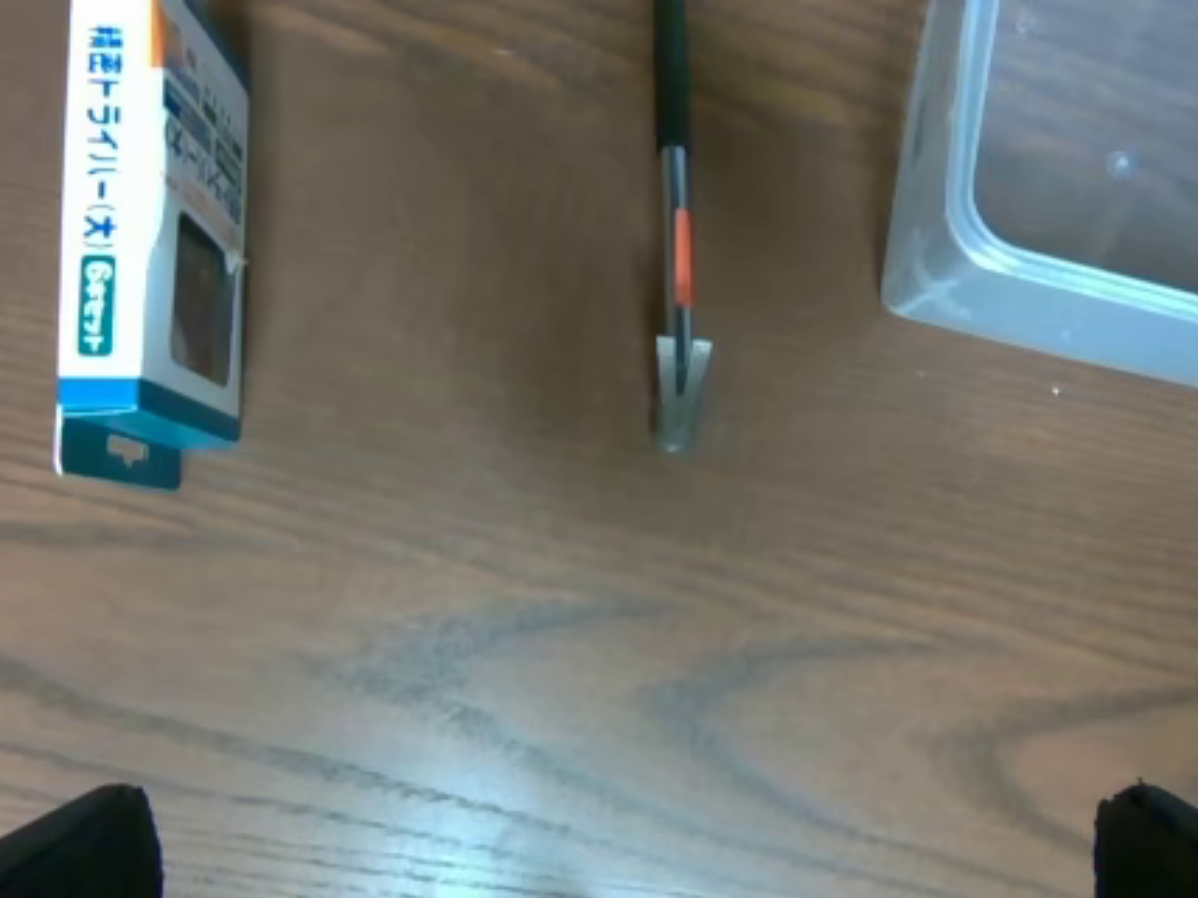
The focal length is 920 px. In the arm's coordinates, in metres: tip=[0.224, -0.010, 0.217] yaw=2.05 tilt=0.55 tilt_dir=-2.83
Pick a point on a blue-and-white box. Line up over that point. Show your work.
Blue-and-white box: at (161, 85)
Going straight down, the gripper lands at: (592, 654)
Error right in the image: about -0.123 m
Error up in the image: about 0.161 m
Image right, in the arm's axes = (cos(yaw), sin(yaw)) = (cos(2.05), sin(2.05)) = (-0.461, 0.887)
Image up, in the arm's axes = (-sin(yaw), cos(yaw)) = (-0.887, -0.461)
Move = error right * image right + error up * image up = -0.123 * (-0.461, 0.887) + 0.161 * (-0.887, -0.461) = (-0.086, -0.183) m
Goal = tip + move = (0.224, -0.010) + (-0.086, -0.183) = (0.138, -0.193) m
Length of the move = sqrt((-0.086)^2 + (-0.183)^2) = 0.202 m
Already lined up (within 0.02 m)? 0.202 >= 0.02, so no
